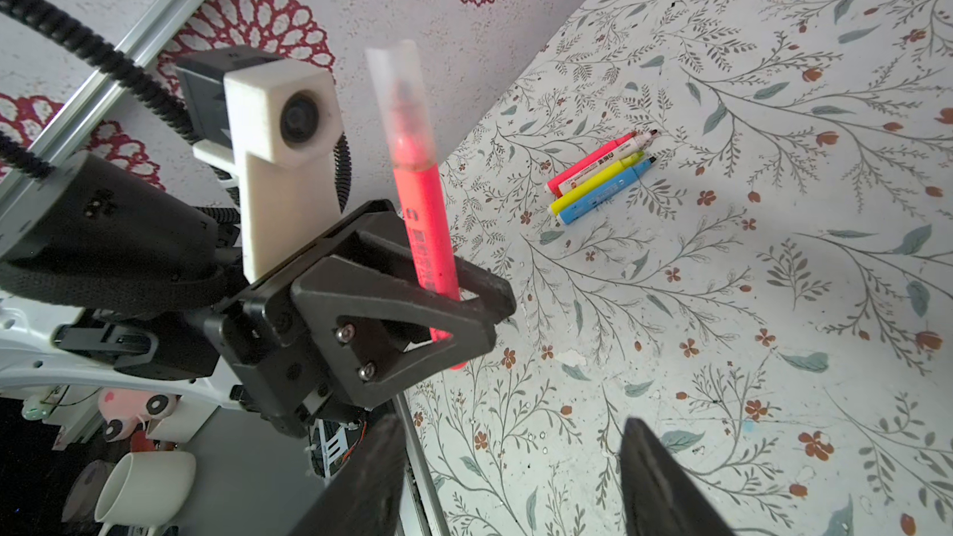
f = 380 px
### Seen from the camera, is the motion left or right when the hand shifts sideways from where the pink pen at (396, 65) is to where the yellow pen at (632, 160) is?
Right.

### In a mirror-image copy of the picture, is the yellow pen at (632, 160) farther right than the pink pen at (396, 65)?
No.

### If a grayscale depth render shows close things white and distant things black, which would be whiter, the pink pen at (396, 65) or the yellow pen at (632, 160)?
The pink pen.

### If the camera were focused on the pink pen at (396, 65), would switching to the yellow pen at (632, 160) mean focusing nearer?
No.

